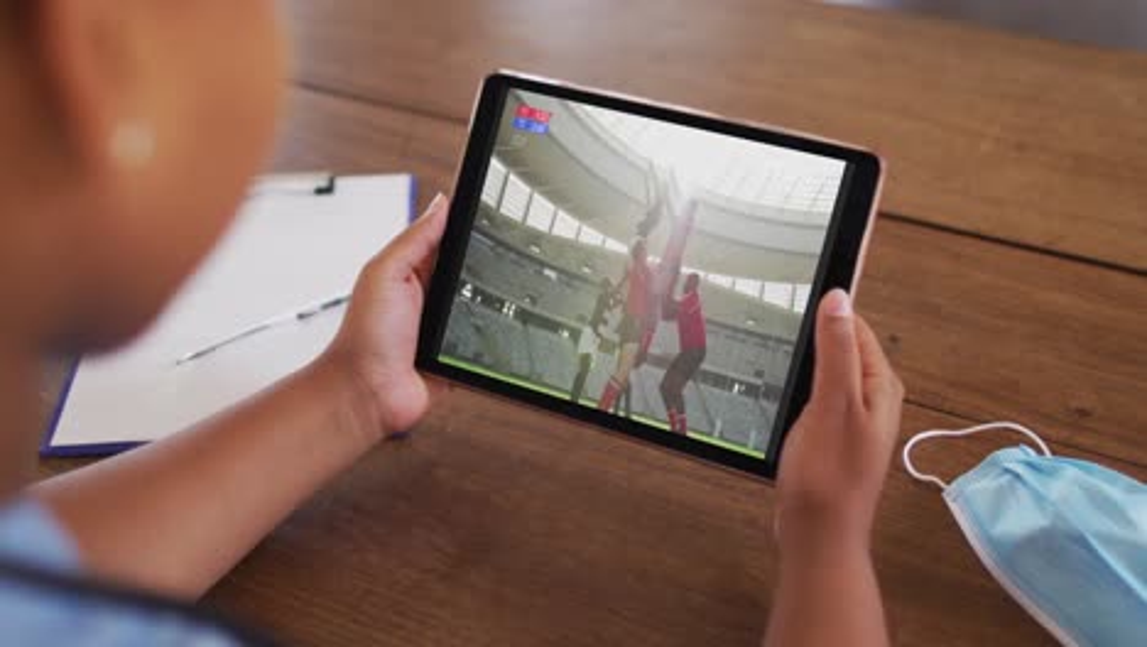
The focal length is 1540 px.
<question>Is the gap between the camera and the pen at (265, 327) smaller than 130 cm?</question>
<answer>yes</answer>
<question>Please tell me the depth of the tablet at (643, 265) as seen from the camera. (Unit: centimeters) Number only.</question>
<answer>90.5</answer>
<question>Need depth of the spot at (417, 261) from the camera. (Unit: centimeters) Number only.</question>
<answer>95.9</answer>
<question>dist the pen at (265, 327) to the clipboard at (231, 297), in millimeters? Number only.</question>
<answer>42</answer>
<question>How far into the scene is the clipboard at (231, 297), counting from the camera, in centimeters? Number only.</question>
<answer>103.4</answer>
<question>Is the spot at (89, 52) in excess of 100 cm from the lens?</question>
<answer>no</answer>
